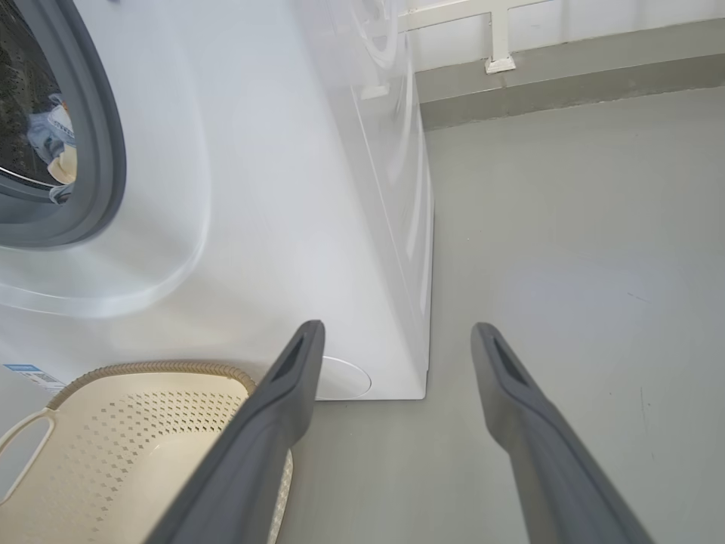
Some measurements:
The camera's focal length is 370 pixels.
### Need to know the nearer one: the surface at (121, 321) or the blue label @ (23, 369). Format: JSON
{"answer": "surface at (121, 321)"}

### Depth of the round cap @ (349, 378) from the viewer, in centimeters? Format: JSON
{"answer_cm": 40.0}

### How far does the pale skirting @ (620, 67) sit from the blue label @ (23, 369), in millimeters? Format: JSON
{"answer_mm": 1165}

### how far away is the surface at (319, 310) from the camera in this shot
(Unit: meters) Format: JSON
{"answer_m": 0.316}

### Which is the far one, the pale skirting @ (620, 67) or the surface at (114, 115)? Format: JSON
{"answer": "pale skirting @ (620, 67)"}

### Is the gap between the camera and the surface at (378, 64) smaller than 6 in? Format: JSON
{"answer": false}

